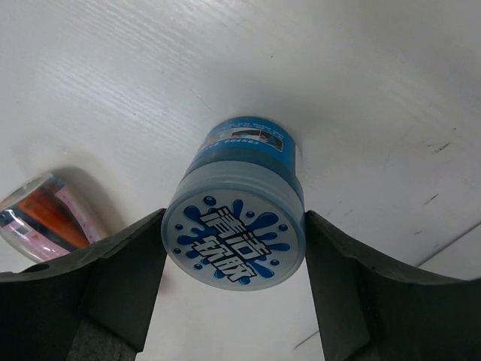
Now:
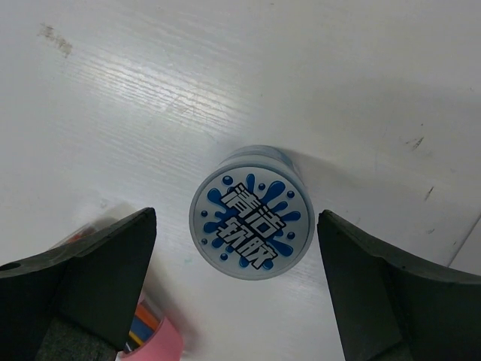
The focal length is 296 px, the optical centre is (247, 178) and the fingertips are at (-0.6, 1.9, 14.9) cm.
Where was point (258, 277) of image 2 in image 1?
[233, 288]
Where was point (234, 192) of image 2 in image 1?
[216, 214]
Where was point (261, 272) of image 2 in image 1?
[236, 285]
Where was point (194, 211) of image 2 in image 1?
[167, 223]
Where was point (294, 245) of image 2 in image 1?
[276, 270]
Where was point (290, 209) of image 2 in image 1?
[279, 240]
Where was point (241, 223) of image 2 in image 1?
[221, 242]
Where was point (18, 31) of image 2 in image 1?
out of view
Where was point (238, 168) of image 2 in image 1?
[224, 189]
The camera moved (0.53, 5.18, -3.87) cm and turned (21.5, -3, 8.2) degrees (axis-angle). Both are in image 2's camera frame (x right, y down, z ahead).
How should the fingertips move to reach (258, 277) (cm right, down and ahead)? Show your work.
Same point in image 1: (233, 288)
Lens distortion: small
Without the rotation = (233, 288) rotated by (-21.5, 3, -8.2) degrees = (276, 443)
Disparity in y = 443 - 277 = 166 px
Pixels from centre = 443 - 178 = 265 px
Depth = (focal length * move down - pixels from centre * move ahead) / disparity = (296 * 5.18 - 265 * (-3.87)) / 166 = (1533.28 - (-1025.55)) / 166 = 2558.83 / 166 = 15.4 cm
Right of the camera = (x - centre x) * depth / focal length = (258 - 247) * 15.4 / 296 = 0.6 cm
Down from the camera = (y - centre y) * depth / focal length = (277 - 178) * 15.4 / 296 = 5.2 cm
From the fingertips = (right, down, depth) - fingertips = (0.6, 5.2, 15.4) - (-0.6, 1.9, 14.9) = (1.2, 3.3, 0.5) cm
If I closed now, would that point be between the fingertips? no
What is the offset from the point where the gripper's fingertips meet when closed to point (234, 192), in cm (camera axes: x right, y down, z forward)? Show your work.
Same point in image 1: (216, 214)
Lens distortion: small
Without the rotation = (216, 214) rotated by (-21.5, 3, -8.2) degrees = (244, 341)
Disparity in y = 341 - 192 = 149 px
Pixels from centre = 341 - 178 = 163 px
Depth = (focal length * move down - pixels from centre * move ahead) / disparity = (296 * 5.18 - 163 * (-3.87)) / 149 = (1533.28 - (-630.81)) / 149 = 2164.09 / 149 = 14.5 cm
Right of the camera = (x - centre x) * depth / focal length = (234 - 247) * 14.5 / 296 = -0.6 cm
Down from the camera = (y - centre y) * depth / focal length = (192 - 178) * 14.5 / 296 = 0.7 cm
From the fingertips = (right, down, depth) - fingertips = (-0.6, 0.7, 14.5) - (-0.6, 1.9, 14.9) = (0.0, -1.2, -0.4) cm
If I closed now, would that point be between the fingertips? maybe
